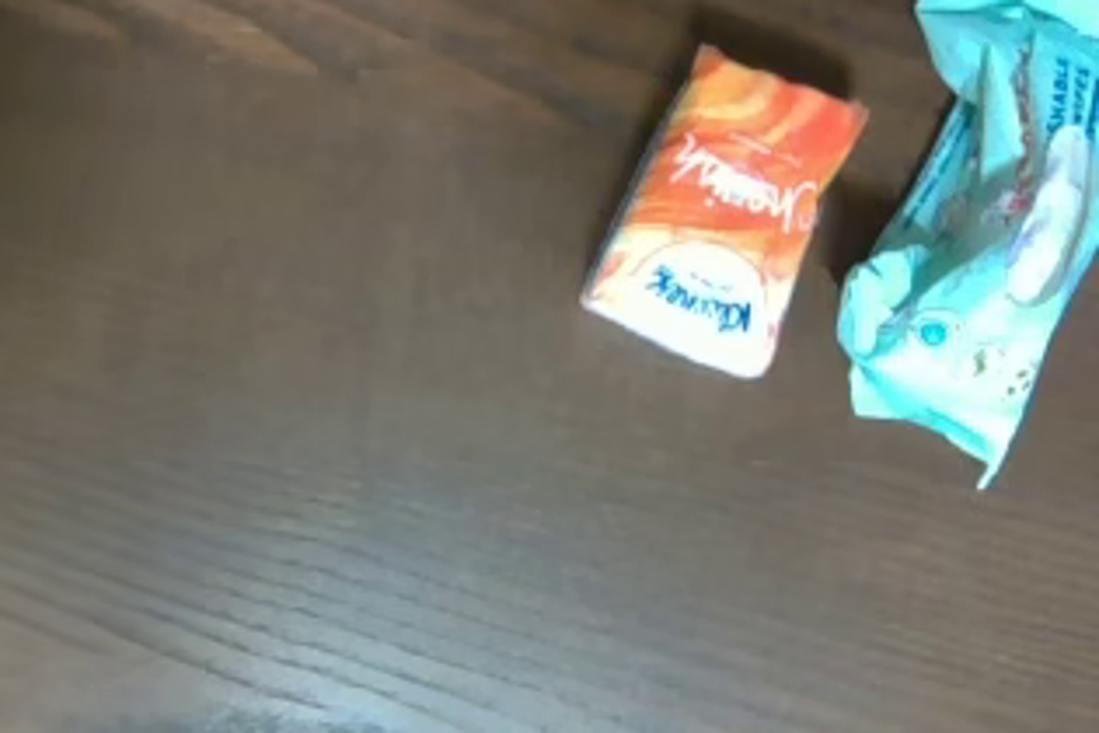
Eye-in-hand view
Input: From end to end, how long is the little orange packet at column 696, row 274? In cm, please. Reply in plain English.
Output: Based on the photo, the length of the little orange packet at column 696, row 274 is estimated at 7.2 cm.
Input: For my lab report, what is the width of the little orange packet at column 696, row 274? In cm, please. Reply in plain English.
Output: The true width of the little orange packet at column 696, row 274 is 4.5 cm.
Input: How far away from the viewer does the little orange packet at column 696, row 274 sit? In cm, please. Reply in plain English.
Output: The camera is separated from the little orange packet at column 696, row 274 by 28.6 cm.
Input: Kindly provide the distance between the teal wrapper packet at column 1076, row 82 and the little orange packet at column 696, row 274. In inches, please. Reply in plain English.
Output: The estimated distance from the little orange packet at column 696, row 274 to the teal wrapper packet at column 1076, row 82 is 3.9 in.
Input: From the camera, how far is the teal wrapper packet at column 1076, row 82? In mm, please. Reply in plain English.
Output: The teal wrapper packet at column 1076, row 82 is at a depth of 270 mm.
